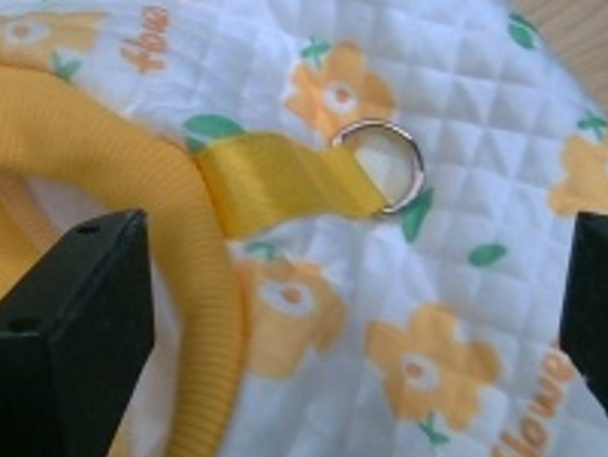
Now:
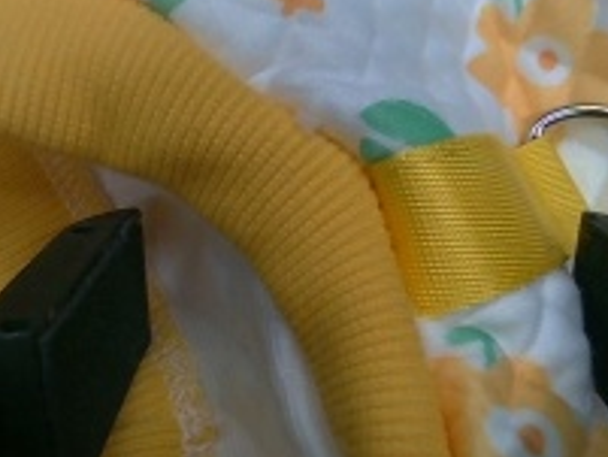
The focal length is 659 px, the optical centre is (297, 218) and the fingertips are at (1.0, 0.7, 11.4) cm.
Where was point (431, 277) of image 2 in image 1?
[236, 216]
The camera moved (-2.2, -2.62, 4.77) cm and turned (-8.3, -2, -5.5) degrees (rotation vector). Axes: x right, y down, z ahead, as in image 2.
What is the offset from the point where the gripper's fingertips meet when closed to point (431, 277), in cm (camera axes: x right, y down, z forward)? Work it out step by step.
Match in image 1: (236, 216)
Lens distortion: small
Without the rotation = (236, 216) rotated by (8.3, 2, 5.5) degrees = (264, 115)
Disparity in x = 264 − 431 = -167 px
Pixels from centre = 264 − 297 = -33 px
Depth = (focal length × move right − pixels from centre × move ahead) ÷ disparity = (659 × (-2.2) − (-33) × 4.77) ÷ (-167) = (-1449.8 − (-157.41)) ÷ (-167) = -1292.39 ÷ (-167) = 7.7 cm
Right of the camera = (x − centre x) × depth ÷ focal length = (431 − 297) × 7.7 ÷ 659 = 1.6 cm
Down from the camera = (y − centre y) × depth ÷ focal length = (277 − 218) × 7.7 ÷ 659 = 0.7 cm
Offset = (right, down, depth) − fingertips = (1.6, 0.7, 7.7) − (1.0, 0.7, 11.4) = (0.6, 0.0, -3.7) cm
Between the fingers? maybe
